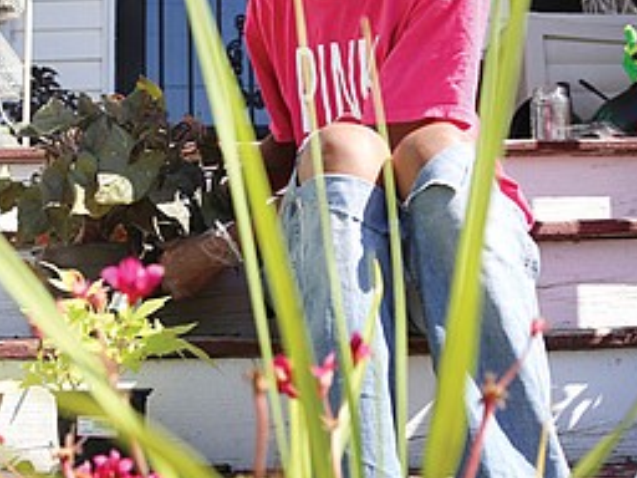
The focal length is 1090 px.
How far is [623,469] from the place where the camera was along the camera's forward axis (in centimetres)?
163

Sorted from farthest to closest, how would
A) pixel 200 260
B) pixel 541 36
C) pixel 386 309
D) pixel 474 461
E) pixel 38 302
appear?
pixel 541 36 > pixel 200 260 > pixel 386 309 > pixel 474 461 > pixel 38 302

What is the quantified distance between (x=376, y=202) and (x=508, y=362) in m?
0.24

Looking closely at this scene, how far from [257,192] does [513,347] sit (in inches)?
31.2

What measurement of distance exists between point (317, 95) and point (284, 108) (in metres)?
0.16

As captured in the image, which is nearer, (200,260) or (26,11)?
(200,260)

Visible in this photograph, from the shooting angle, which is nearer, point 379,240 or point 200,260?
point 379,240

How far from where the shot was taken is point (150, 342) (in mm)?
1343

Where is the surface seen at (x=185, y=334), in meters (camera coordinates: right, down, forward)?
(-0.22, 0.16, 1.77)

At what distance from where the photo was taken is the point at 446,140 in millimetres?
1387

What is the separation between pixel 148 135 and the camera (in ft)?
6.01

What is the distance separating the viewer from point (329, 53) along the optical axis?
5.19ft

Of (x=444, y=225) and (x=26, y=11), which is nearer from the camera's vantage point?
(x=444, y=225)

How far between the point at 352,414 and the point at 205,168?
1.50 metres

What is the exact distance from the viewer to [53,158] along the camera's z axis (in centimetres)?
183

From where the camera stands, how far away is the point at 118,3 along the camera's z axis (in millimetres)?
4142

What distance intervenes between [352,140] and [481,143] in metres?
0.90

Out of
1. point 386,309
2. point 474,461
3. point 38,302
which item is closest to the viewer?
point 38,302

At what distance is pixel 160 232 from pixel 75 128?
9.5 inches

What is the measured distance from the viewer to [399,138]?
148cm

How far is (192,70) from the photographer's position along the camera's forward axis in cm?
429

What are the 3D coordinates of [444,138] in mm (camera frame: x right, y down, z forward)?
(156, -127, 1392)

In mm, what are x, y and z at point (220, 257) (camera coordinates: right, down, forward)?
(-156, 29, 1706)
